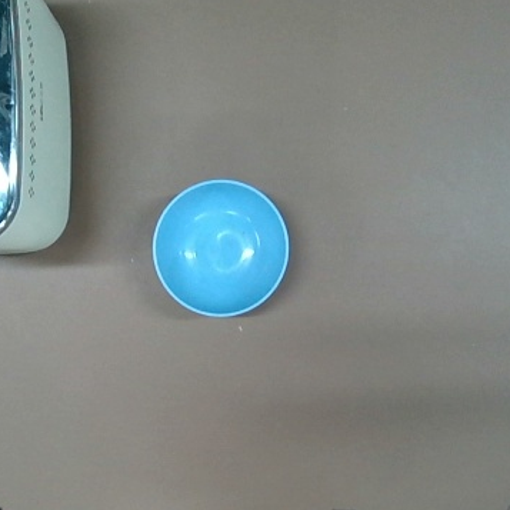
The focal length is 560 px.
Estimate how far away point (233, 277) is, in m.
0.59
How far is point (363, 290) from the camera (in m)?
0.61
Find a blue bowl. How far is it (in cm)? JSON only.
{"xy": [220, 242], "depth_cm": 58.9}
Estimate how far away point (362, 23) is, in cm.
57.3
